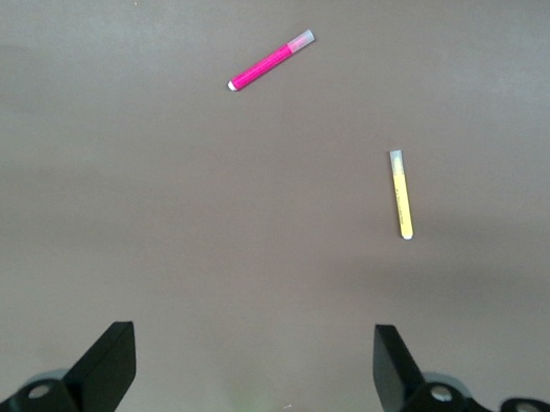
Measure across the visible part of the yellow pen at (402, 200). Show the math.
Real size ≈ 13.4 cm
Endpoints: (395, 150), (408, 238)
Apparent size = √((408 − 395)² + (238 − 150)²) = 89 px
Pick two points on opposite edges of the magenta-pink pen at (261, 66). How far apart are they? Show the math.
Real size ≈ 13.4 cm
Endpoints: (229, 88), (311, 33)
Apparent size = √((311 − 229)² + (88 − 33)²) = 99 px
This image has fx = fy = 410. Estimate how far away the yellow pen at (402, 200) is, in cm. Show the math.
Distance = focal length × real size ÷ apparent size = 410 × 13.4 ÷ 89 = 61.7 cm
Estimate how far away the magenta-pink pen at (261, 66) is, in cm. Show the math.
Distance = focal length × real size ÷ apparent size = 410 × 13.4 ÷ 99 = 55.5 cm
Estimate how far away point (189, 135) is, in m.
0.585
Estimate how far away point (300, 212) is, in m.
0.604
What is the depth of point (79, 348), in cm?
65.8
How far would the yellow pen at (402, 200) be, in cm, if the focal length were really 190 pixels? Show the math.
Distance = focal length × real size ÷ apparent size = 190 × 13.4 ÷ 89 = 28.6 cm
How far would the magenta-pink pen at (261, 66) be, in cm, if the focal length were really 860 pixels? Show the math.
Distance = focal length × real size ÷ apparent size = 860 × 13.4 ÷ 99 = 116.4 cm
